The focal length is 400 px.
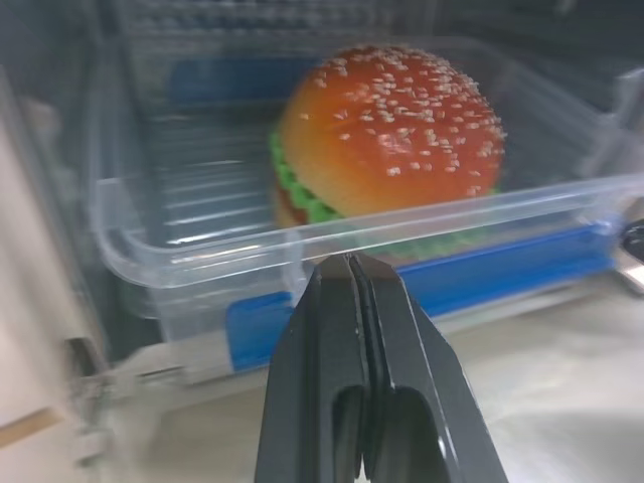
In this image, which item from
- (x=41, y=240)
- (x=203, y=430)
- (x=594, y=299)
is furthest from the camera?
(x=594, y=299)

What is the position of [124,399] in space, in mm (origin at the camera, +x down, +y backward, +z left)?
(65, -161, 81)

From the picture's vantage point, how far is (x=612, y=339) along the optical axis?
0.206 metres

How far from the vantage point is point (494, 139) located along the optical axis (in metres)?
0.181

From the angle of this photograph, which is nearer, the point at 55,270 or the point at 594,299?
the point at 55,270

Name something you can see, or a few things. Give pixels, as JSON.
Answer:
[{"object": "food container", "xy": [202, 240]}]

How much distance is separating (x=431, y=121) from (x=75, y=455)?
0.193 m

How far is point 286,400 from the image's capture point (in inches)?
2.39

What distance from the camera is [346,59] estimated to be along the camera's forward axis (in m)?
0.189

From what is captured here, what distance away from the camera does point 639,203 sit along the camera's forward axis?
0.606 feet

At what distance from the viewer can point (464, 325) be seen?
7.98 inches

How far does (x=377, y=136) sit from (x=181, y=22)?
0.661 feet

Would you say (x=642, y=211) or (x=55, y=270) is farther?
(x=642, y=211)

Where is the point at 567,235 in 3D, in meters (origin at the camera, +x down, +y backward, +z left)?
(-0.003, -0.177, -0.110)

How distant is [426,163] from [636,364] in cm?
15.1

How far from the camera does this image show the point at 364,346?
66 mm

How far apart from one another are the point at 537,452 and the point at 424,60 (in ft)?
0.600

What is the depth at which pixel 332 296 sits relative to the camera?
7.3cm
